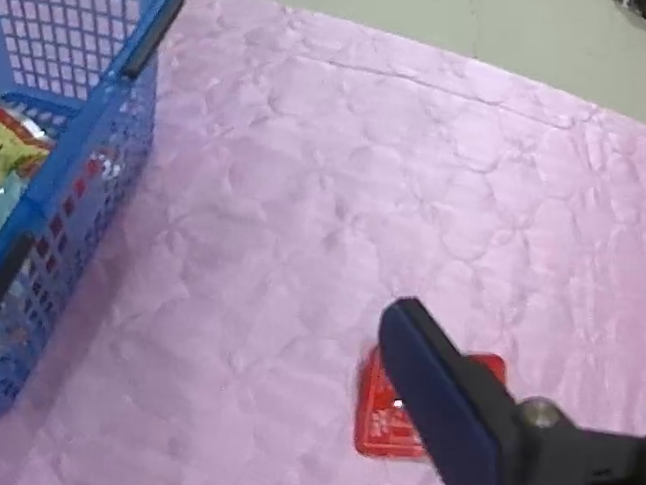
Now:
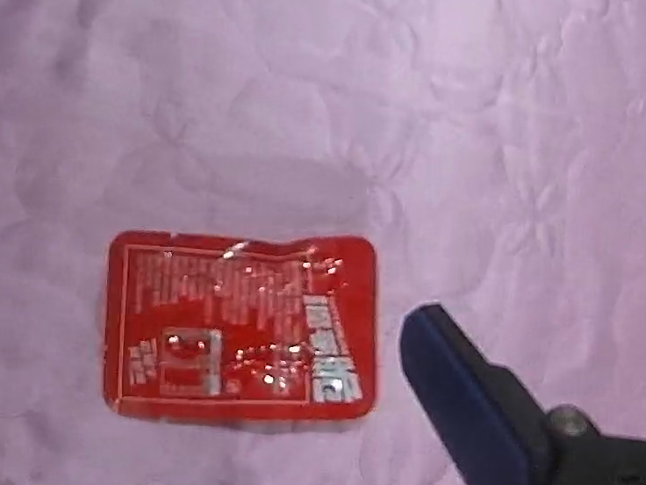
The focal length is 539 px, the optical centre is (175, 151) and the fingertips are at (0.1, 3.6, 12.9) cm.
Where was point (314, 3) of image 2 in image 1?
[471, 216]
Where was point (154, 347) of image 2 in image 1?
[387, 414]
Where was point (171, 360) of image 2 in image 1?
[396, 422]
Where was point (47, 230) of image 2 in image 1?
[321, 344]
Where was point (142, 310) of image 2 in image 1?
[382, 391]
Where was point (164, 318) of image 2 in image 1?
[395, 396]
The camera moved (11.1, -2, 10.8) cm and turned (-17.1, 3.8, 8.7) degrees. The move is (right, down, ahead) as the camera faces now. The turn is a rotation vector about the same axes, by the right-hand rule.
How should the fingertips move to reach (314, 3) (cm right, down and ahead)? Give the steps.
Same point in image 1: (471, 216)
Lens distortion: too large to triangulate
Depth ≈ 20.2 cm
Right of the camera ≈ 5.5 cm
Down from the camera ≈ -5.8 cm
Offset = (right, down, depth) - fingertips = (5.5, -5.8, 20.2) - (0.1, 3.6, 12.9) = (5.4, -9.4, 7.3) cm
Would the fingertips close on that exact spot? no
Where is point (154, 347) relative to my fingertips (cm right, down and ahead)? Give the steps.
Same point in image 1: (387, 414)
Lens distortion: too large to triangulate
Depth ≈ 15.7 cm
Right of the camera ≈ -0.7 cm
Down from the camera ≈ 6.0 cm
Offset = (right, down, depth) - fingertips = (-0.7, 6.0, 15.7) - (0.1, 3.6, 12.9) = (-0.8, 2.4, 2.8) cm
Would the fingertips close on that exact spot? no
